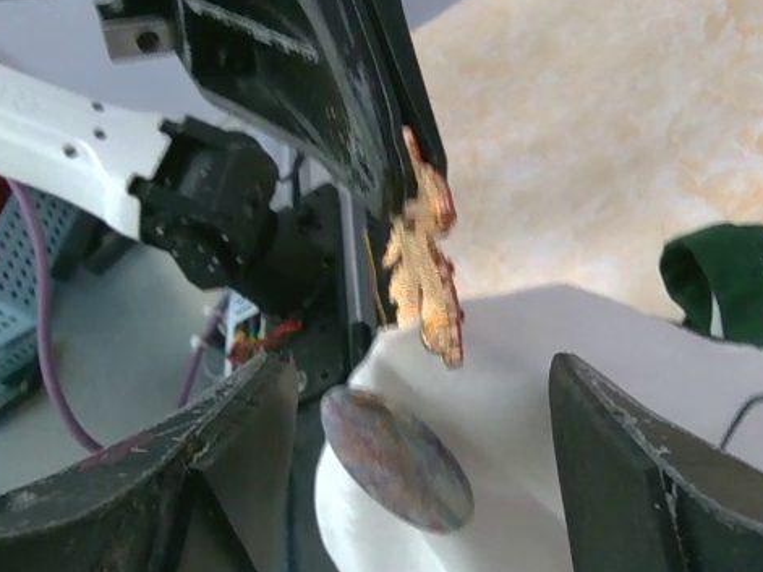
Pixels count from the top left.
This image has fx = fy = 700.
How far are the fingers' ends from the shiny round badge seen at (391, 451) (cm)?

It measures 1.8 cm.

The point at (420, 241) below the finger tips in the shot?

No.

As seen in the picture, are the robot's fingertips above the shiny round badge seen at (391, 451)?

Yes.

